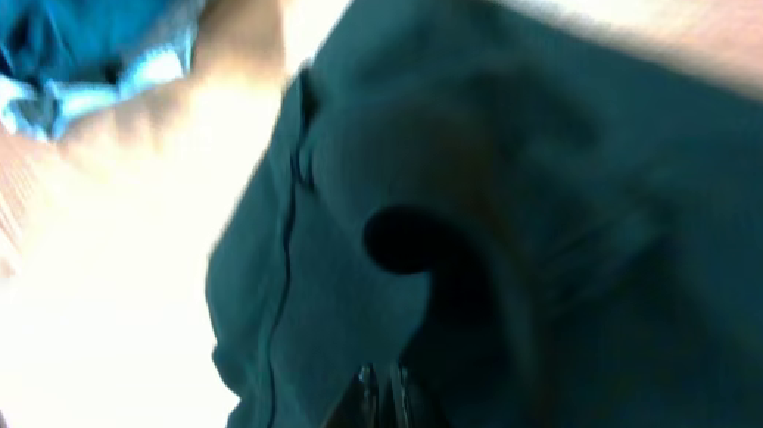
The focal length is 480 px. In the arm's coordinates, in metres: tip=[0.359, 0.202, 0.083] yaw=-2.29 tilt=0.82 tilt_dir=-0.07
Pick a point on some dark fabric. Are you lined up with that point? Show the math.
Dark fabric: at (541, 221)
Spot straight below the gripper: (480, 365)
Error right in the image ≈ 0.012 m
Error up in the image ≈ 0.042 m
Image right, in the arm's axes = (cos(yaw), sin(yaw)) = (cos(-2.29), sin(-2.29)) = (-0.659, -0.752)
Image up, in the arm's axes = (-sin(yaw), cos(yaw)) = (0.752, -0.659)
Move = error right × image right + error up × image up = 0.012 × (-0.659, -0.752) + 0.042 × (0.752, -0.659) = (0.024, -0.037) m
Target = tip + move = (0.359, 0.202) + (0.024, -0.037) = (0.383, 0.165) m
Distance to move = √(0.024² + (-0.037)²) = 0.044 m
Lined up (within 0.02 m)? 0.044 ≥ 0.02, so no
